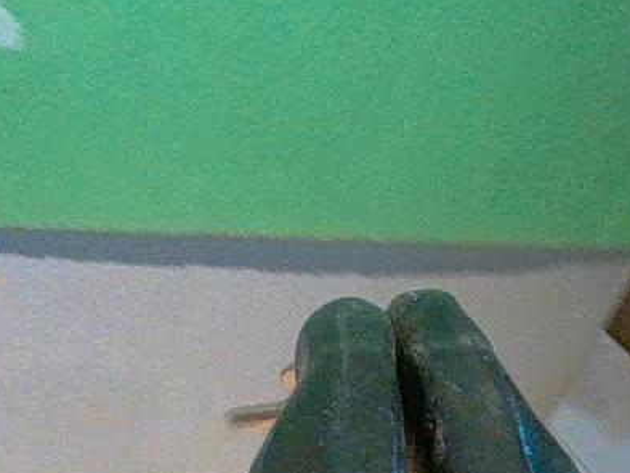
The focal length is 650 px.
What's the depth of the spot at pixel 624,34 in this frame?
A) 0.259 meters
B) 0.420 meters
B
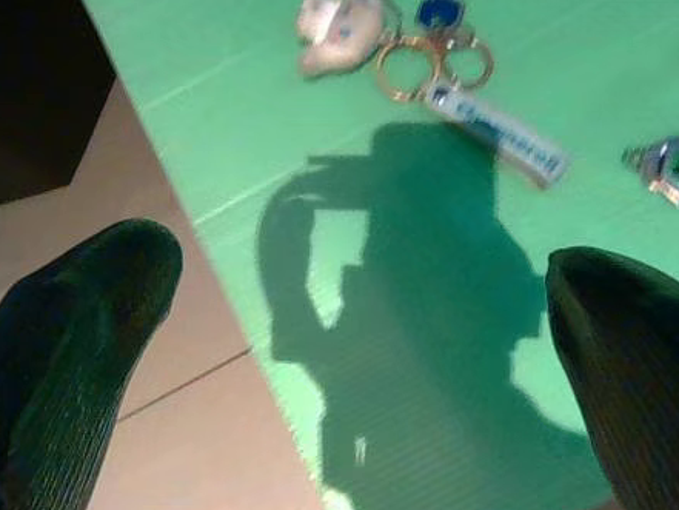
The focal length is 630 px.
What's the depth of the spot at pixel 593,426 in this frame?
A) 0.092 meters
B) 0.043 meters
A
